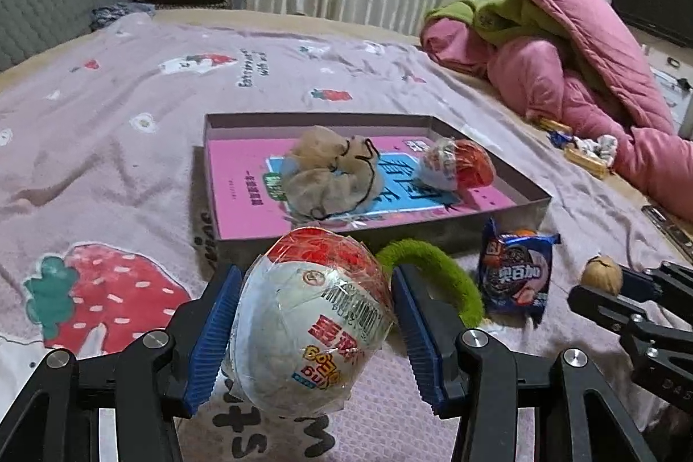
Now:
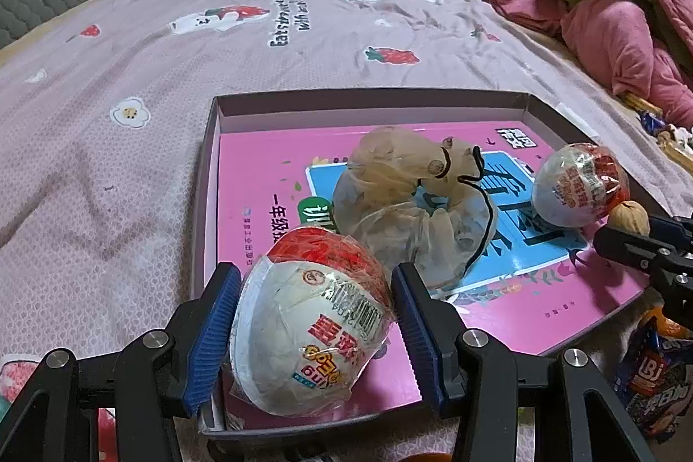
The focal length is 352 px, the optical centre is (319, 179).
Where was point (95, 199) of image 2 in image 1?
[127, 171]
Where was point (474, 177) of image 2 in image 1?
[365, 156]
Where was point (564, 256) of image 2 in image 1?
[440, 206]
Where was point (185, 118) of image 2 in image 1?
[182, 129]
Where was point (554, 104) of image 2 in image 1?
[458, 125]
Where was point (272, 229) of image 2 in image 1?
[247, 186]
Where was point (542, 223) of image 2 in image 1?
[425, 189]
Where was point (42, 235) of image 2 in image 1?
[87, 192]
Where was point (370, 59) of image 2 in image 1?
[314, 97]
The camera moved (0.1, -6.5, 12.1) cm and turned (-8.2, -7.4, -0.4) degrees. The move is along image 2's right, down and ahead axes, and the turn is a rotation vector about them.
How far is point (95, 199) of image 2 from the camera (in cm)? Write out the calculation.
Same point in image 1: (127, 171)
Lens distortion: too large to triangulate
Estimated depth ≈ 19.2 cm
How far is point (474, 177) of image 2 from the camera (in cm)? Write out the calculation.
Same point in image 1: (365, 156)
Lens distortion: too large to triangulate
Estimated depth ≈ 16.5 cm
